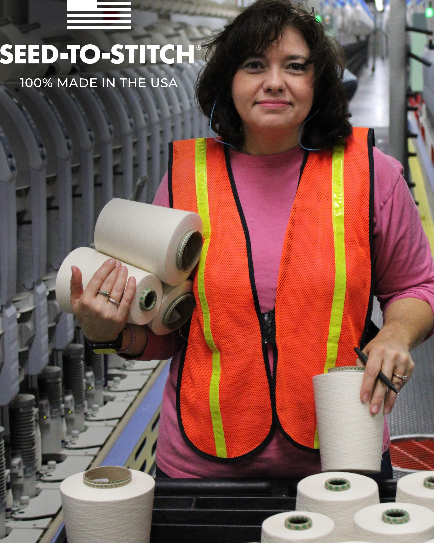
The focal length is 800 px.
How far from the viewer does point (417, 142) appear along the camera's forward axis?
41.1 feet

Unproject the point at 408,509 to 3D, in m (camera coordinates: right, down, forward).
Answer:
(0.27, 0.33, 1.12)

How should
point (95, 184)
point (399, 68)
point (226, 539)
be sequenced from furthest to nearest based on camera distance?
point (399, 68), point (95, 184), point (226, 539)

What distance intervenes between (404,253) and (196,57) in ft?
19.8

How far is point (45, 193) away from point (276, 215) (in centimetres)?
166

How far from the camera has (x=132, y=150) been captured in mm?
4341

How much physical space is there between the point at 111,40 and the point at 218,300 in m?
3.18

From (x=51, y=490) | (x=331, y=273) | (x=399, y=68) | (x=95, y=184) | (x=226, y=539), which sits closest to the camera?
(x=226, y=539)

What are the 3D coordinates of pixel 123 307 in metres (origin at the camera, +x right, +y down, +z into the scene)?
(-0.17, 0.06, 1.44)

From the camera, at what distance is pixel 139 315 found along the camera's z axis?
4.94 feet

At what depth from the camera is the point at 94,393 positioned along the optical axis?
3.92m

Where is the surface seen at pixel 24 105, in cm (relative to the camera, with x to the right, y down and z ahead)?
(-76, -66, 316)

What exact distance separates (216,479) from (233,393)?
0.16m

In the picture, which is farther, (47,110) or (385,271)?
(47,110)

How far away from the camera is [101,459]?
10.8ft

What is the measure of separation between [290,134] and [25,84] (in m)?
1.86

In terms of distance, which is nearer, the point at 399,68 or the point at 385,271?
the point at 385,271

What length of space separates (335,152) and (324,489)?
0.68 meters

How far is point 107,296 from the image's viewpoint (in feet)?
4.76

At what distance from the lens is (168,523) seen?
51.6 inches

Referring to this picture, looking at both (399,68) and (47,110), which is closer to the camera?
(47,110)

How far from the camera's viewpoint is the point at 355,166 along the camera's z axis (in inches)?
60.8

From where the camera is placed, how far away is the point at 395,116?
6353 millimetres
